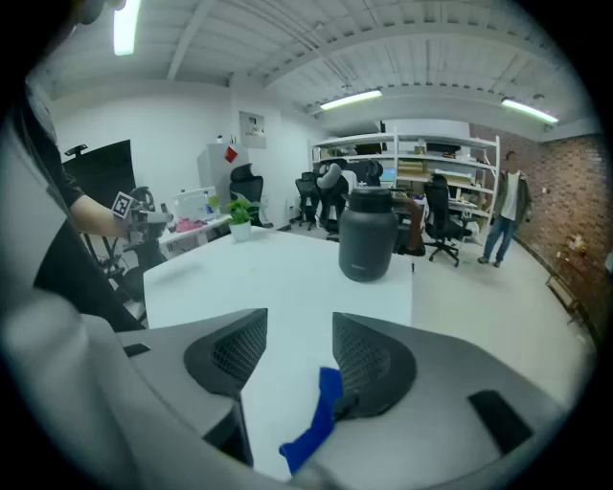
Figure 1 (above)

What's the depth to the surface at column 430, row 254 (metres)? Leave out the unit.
1.77
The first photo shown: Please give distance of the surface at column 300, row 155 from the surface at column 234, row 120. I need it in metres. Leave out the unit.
1.70
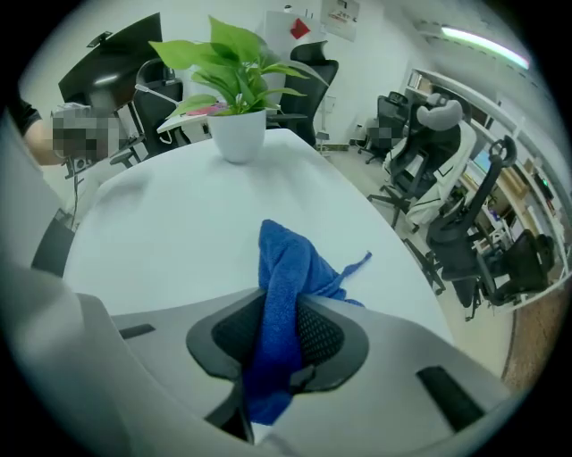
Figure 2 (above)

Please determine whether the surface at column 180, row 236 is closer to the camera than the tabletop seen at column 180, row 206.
Yes
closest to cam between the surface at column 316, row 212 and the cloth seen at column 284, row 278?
cloth seen at column 284, row 278
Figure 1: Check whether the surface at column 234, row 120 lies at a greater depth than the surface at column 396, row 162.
No
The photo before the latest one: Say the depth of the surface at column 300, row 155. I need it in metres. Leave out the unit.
3.06
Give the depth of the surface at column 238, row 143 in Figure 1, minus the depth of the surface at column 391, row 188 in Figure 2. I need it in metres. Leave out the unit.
0.61
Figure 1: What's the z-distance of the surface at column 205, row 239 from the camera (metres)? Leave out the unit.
1.04
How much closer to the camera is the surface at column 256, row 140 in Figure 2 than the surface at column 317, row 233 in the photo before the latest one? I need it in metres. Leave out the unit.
2.54
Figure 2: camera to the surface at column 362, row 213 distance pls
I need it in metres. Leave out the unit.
0.18
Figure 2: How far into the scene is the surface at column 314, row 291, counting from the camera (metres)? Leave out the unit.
0.11
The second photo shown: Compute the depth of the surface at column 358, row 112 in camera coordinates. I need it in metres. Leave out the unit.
1.60
